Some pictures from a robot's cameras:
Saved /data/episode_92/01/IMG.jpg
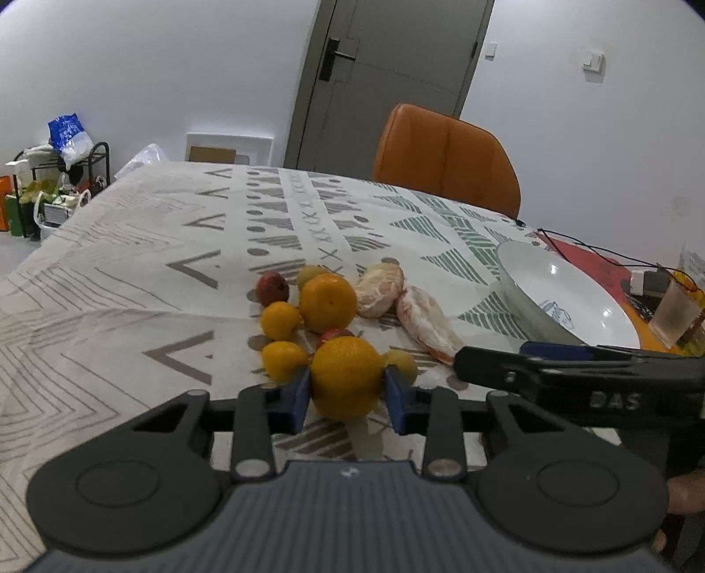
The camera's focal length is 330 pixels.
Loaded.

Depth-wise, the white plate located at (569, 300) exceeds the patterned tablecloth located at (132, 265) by 13.1 cm.
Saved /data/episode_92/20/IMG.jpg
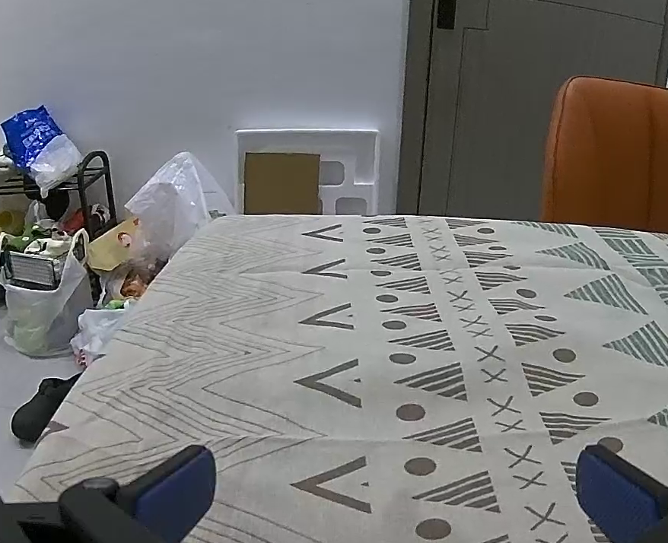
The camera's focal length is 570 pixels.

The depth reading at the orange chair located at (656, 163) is 84.6 cm.
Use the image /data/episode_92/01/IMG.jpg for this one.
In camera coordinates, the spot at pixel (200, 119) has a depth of 134.2 cm.
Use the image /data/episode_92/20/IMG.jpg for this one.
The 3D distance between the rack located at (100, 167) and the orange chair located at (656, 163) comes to 166.9 cm.
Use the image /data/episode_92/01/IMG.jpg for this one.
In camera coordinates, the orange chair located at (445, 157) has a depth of 79.9 cm.
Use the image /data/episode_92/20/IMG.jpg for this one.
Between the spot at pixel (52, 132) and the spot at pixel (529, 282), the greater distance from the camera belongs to the spot at pixel (52, 132).
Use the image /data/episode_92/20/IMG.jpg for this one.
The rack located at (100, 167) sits 181.1 cm from the camera.
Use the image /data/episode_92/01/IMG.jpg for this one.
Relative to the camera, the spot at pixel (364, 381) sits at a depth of 14.2 cm.
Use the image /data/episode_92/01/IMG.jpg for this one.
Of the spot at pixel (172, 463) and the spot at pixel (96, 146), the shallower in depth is the spot at pixel (172, 463).
